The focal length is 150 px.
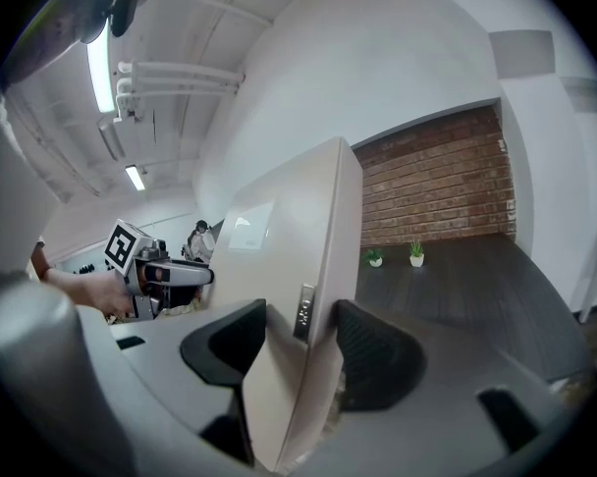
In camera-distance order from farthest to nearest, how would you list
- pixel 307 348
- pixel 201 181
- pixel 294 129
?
1. pixel 201 181
2. pixel 294 129
3. pixel 307 348

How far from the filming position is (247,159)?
150.5 centimetres

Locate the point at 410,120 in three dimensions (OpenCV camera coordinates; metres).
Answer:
(0.556, -0.575, 0.487)

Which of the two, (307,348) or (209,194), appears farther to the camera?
(209,194)

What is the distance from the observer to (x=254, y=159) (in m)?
1.416

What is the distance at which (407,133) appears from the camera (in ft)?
1.990

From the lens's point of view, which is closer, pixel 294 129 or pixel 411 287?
pixel 411 287

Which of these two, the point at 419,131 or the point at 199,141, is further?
the point at 199,141

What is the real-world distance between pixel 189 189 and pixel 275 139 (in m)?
4.320

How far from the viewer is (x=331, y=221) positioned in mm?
100

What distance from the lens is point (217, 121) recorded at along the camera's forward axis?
5.792 ft

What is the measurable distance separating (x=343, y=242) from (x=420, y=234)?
97.7cm

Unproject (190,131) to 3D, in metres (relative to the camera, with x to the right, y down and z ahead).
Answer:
(-2.006, -1.948, 1.972)

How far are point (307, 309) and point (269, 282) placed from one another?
1.51 inches

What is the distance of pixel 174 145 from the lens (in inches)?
84.08

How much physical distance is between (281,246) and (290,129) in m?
1.232

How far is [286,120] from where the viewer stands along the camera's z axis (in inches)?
38.61

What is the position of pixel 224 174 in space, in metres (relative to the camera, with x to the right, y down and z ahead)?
(-1.169, -0.996, 2.053)

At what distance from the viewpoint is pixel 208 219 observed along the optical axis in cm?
347.8

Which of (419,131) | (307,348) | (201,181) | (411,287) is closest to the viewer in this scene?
(307,348)

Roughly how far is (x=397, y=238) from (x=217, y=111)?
9.573ft

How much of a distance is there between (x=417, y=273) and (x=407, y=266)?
8.3 centimetres

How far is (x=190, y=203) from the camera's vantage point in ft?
13.059
